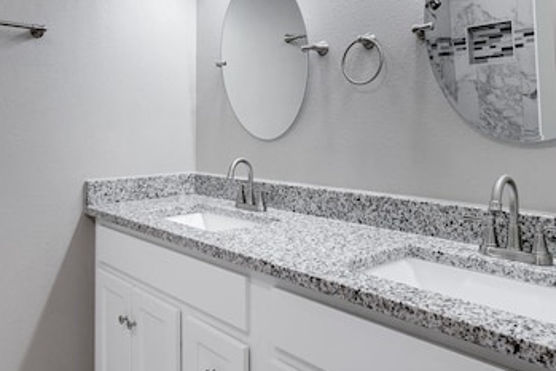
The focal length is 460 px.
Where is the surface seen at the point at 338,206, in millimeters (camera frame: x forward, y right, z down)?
(1730, 201, 65)

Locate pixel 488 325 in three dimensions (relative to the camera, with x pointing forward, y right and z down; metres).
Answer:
(0.87, 0.34, 0.23)

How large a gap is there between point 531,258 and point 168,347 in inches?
41.4

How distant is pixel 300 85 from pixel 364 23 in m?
0.33

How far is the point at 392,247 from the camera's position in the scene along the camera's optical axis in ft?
4.49

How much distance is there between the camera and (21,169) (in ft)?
5.40

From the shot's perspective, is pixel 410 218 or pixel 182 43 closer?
pixel 410 218

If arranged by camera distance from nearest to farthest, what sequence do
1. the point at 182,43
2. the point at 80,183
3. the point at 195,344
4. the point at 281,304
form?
the point at 281,304 → the point at 195,344 → the point at 80,183 → the point at 182,43

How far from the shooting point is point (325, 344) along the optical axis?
3.59ft

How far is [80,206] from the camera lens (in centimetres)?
185

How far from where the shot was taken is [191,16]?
86.4 inches

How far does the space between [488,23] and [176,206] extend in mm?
1291

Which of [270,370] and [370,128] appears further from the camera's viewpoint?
[370,128]

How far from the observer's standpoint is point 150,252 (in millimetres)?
1568

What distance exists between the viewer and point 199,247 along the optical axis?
53.4 inches

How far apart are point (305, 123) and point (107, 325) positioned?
3.67 ft

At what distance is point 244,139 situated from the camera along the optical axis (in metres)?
2.06

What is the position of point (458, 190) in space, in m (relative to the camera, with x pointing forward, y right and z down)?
(1.49, 0.52, 0.00)

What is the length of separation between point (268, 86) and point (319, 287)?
42.4 inches

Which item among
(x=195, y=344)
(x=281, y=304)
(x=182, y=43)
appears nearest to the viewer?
(x=281, y=304)

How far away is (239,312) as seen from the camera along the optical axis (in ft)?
4.23

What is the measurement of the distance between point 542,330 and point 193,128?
5.66 feet

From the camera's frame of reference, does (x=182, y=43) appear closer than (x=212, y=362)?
No
